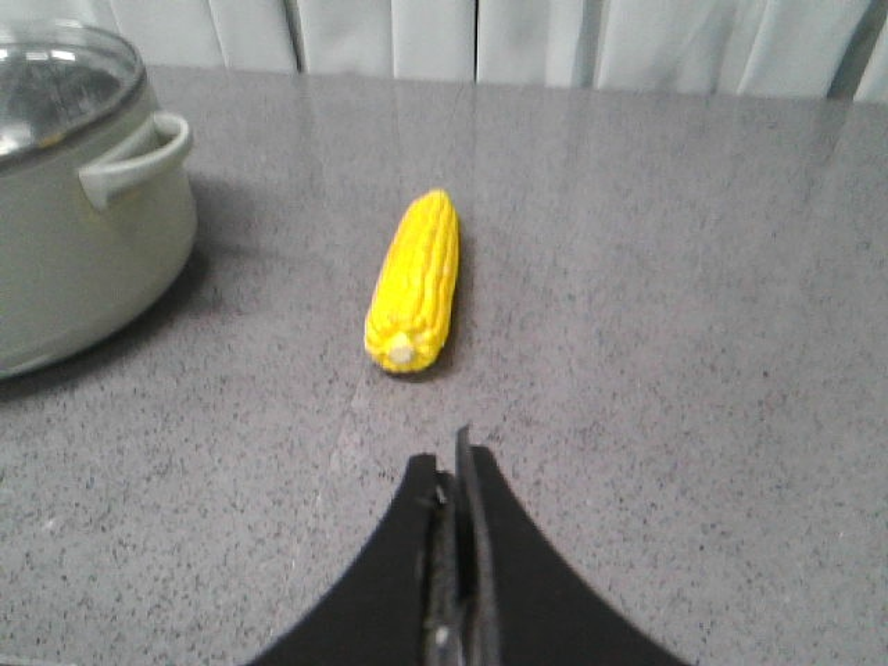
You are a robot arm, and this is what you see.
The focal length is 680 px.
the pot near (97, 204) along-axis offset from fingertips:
265 millimeters.
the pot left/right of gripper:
Left.
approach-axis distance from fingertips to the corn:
257 millimeters.
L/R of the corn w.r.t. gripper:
Left.
